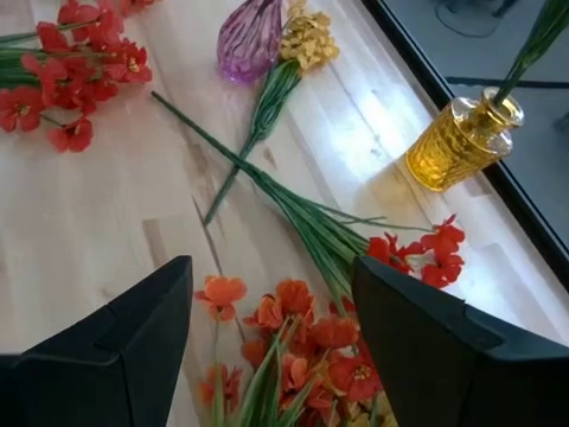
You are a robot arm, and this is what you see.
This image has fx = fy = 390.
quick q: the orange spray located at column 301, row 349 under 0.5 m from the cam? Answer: Yep
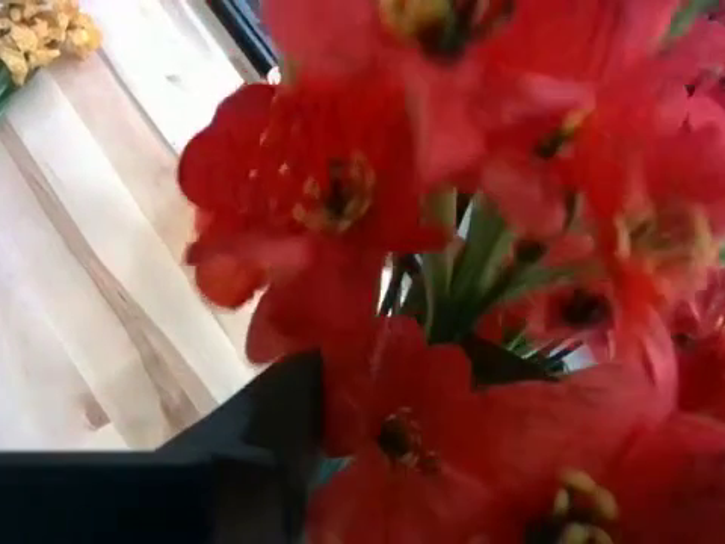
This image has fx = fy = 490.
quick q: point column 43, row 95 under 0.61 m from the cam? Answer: Yep
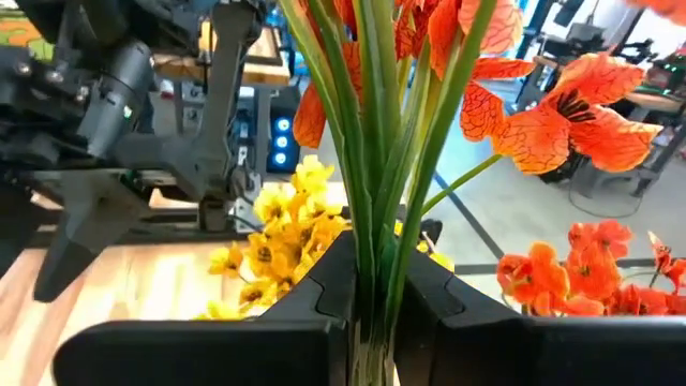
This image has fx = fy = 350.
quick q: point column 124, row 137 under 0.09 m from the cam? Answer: Nope
